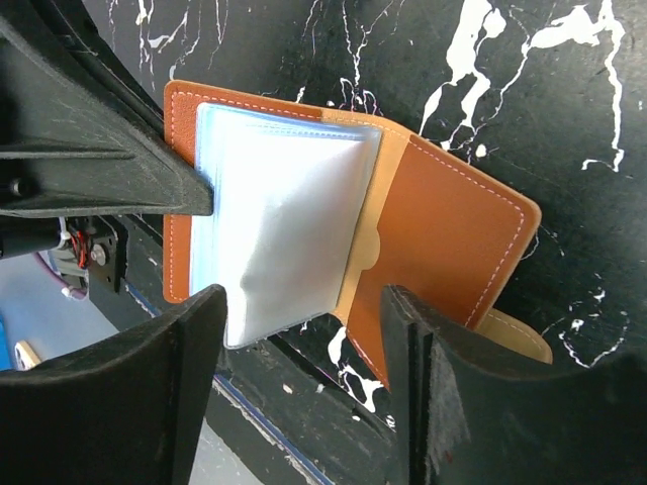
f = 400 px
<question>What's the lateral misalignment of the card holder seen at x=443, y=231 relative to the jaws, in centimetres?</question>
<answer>Right by 5 centimetres.</answer>
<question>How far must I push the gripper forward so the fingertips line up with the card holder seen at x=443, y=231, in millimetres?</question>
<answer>About 10 millimetres.</answer>
